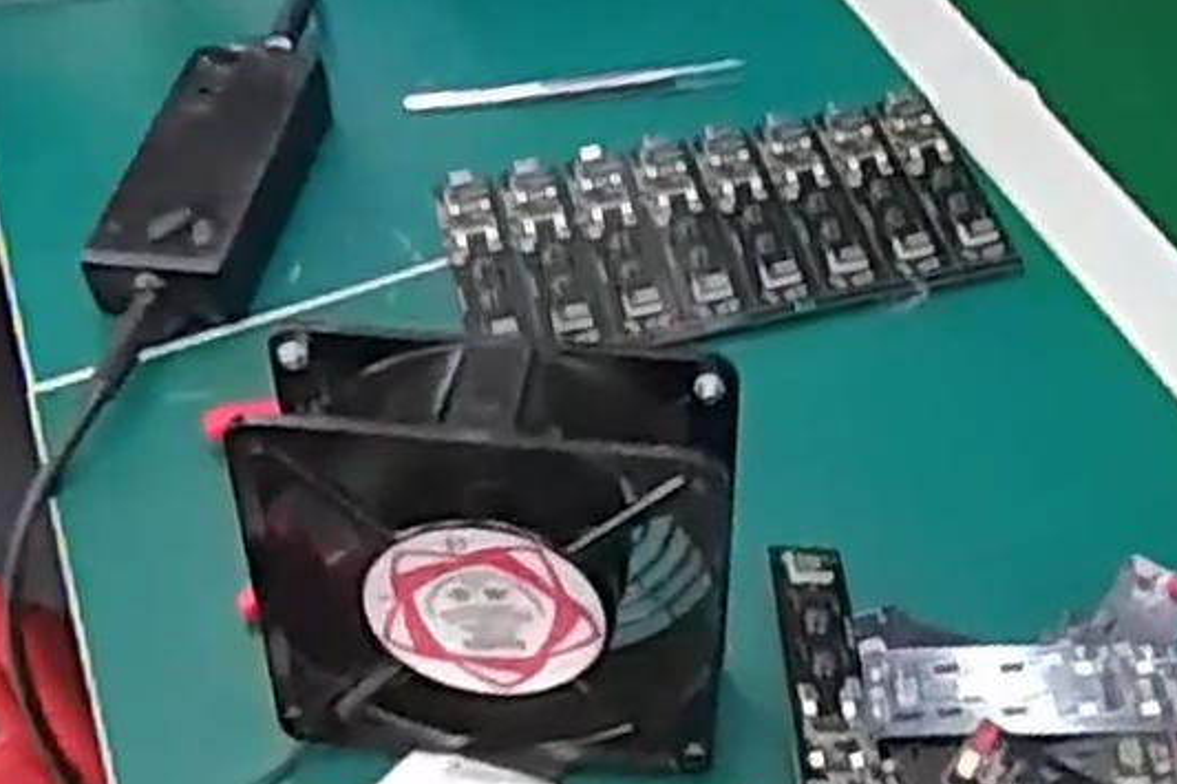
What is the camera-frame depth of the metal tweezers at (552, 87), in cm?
63.2
